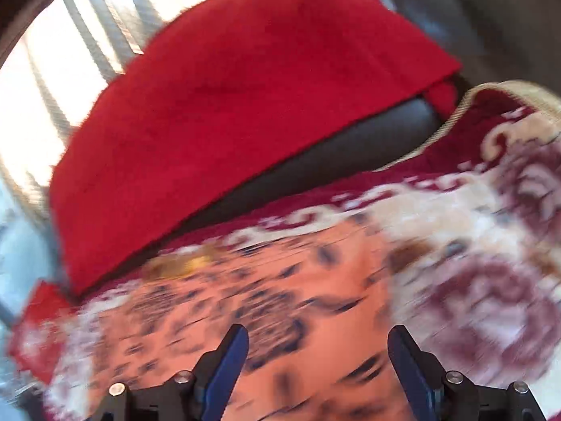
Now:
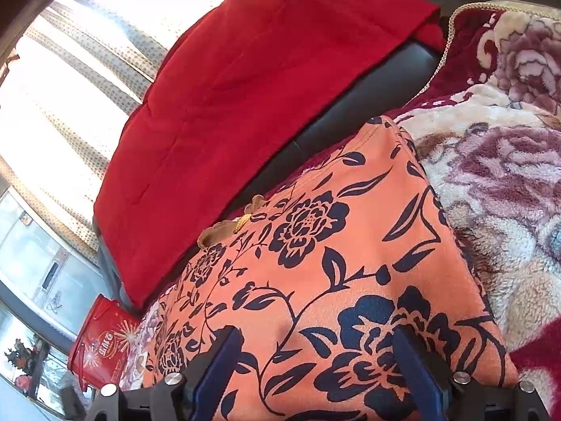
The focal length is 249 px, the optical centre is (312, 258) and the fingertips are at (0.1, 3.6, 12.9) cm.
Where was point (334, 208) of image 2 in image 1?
[299, 320]
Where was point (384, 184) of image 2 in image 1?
[352, 322]
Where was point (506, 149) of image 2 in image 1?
[478, 294]
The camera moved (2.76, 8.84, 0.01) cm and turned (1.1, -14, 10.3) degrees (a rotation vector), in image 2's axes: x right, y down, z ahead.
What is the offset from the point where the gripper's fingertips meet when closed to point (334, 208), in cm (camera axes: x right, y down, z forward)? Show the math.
Same point in image 1: (299, 320)
Lens distortion: small
Corrected for the turn = (299, 320) rotated by (-1.1, 14, -10.3) degrees = (372, 322)
Disparity in y = 322 - 208 = 114 px
Pixels from centre = 322 - 258 = 64 px
Depth = (focal length * move down - pixels from centre * move ahead) / disparity = (249 * 8.84 - 64 * 0.01) / 114 = (2201.16 - 0.64) / 114 = 2200.52 / 114 = 19.3 cm
Right of the camera = (x - centre x) * depth / focal length = (334 - 312) * 19.3 / 249 = 1.7 cm
Down from the camera = (y - centre y) * depth / focal length = (208 - 258) * 19.3 / 249 = -3.9 cm
From the fingertips = (right, down, depth) - fingertips = (1.7, -3.9, 19.3) - (0.1, 3.6, 12.9) = (1.6, -7.5, 6.4) cm
Between the fingers? no
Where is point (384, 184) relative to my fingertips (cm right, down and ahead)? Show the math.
Same point in image 1: (352, 322)
Lens distortion: small
Corrected for the turn = (352, 322) rotated by (-1.1, 14, -10.3) degrees = (431, 318)
Disparity in y = 318 - 184 = 134 px
Pixels from centre = 318 - 258 = 60 px
Depth = (focal length * move down - pixels from centre * move ahead) / disparity = (249 * 8.84 - 60 * 0.01) / 134 = (2201.16 - 0.6) / 134 = 2200.56 / 134 = 16.4 cm
Right of the camera: about 5.1 cm
Down from the camera: about -5.2 cm
From the fingertips = (right, down, depth) - fingertips = (5.1, -5.2, 16.4) - (0.1, 3.6, 12.9) = (5.0, -8.8, 3.5) cm
Between the fingers? no
